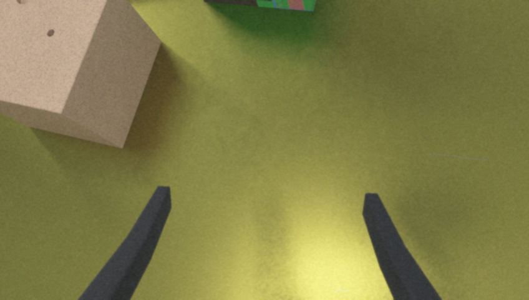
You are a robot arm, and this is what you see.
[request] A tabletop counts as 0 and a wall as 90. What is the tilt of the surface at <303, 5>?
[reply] 90 degrees
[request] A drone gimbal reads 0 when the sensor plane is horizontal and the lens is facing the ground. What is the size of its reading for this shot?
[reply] 21 degrees
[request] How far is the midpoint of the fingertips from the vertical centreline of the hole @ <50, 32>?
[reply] 21.2 cm
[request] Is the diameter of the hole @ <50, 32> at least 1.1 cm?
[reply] Nope
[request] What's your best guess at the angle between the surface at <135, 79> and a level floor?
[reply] 90 degrees
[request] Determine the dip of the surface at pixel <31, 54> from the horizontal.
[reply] 0 degrees
